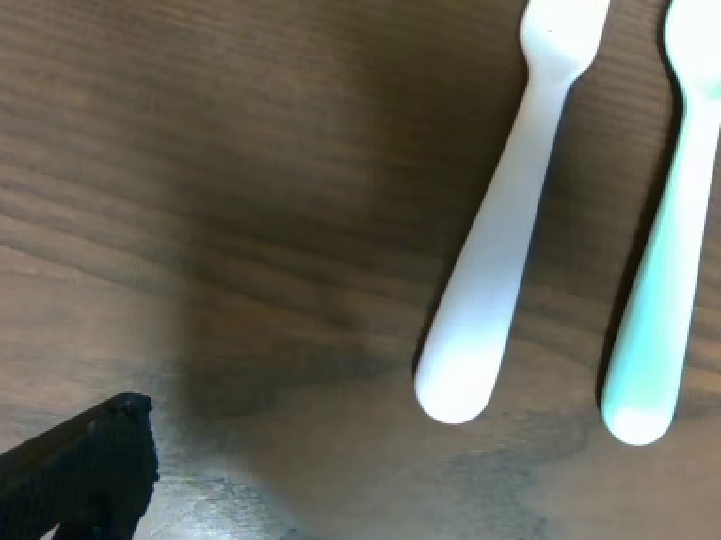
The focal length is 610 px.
Prompt: Need the left-right offset of the fork at (x=569, y=8) wrt the fingertips.
Response: From here, 42 millimeters to the right.

Prompt: by how far is the fork at (x=569, y=8) above or below the gripper axis in the wrist cam image
Response: Approximately 46 millimeters up.

Prompt: How far away along the pointing direction is the fork at (x=569, y=8) from the gripper fingertips?
Response: About 131 millimeters.

